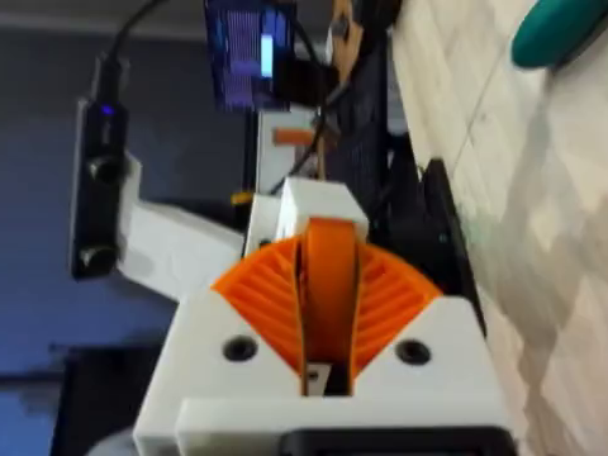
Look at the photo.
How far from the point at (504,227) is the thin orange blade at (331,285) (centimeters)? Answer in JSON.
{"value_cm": 25.4}
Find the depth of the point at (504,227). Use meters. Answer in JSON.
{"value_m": 0.355}
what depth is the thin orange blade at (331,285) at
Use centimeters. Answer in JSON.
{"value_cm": 14.8}
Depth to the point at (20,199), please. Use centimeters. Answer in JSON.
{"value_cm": 201.7}
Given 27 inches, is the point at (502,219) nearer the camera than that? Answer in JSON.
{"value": true}
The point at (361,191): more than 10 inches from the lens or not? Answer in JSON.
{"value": true}
